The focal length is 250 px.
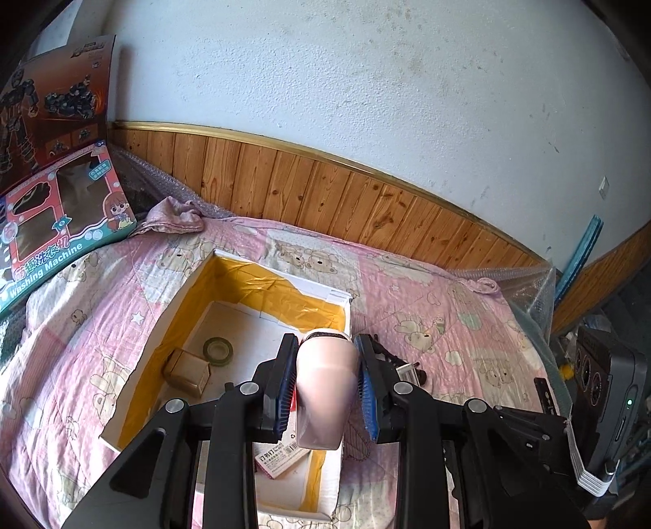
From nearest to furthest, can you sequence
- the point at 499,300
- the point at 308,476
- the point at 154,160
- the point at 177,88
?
1. the point at 308,476
2. the point at 177,88
3. the point at 154,160
4. the point at 499,300

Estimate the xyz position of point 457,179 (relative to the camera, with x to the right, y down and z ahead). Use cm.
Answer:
(36.2, -26.4, 58.2)

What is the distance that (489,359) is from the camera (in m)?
0.539

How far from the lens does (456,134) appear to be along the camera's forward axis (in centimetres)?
49.8

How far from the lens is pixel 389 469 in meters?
0.285

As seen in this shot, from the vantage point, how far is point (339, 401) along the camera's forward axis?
8.5 centimetres

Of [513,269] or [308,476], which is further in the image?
[513,269]

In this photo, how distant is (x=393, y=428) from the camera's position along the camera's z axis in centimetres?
6.4

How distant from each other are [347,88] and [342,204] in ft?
0.970

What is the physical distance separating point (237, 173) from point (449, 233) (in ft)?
2.044

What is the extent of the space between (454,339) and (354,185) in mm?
463

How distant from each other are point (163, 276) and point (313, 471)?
42.5 centimetres

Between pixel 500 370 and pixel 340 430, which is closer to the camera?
pixel 340 430

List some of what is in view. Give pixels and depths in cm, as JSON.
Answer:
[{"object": "pale pink rounded case", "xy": [323, 390], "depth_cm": 8.4}, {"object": "yellow-lined white cardboard box", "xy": [260, 281], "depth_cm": 37.3}]

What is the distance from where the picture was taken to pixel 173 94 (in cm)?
40.0

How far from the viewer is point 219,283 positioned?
0.387 metres

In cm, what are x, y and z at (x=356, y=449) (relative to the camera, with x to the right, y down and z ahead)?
(4.6, 25.5, 30.3)

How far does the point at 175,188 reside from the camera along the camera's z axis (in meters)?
0.535
